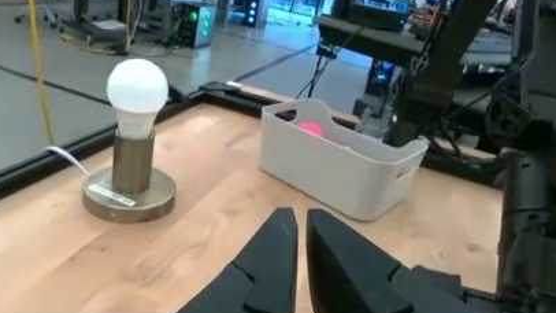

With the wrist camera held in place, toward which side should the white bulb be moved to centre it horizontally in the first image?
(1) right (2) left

(1)

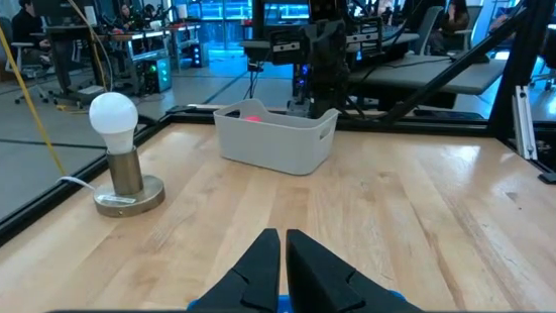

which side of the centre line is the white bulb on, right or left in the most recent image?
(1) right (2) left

(2)

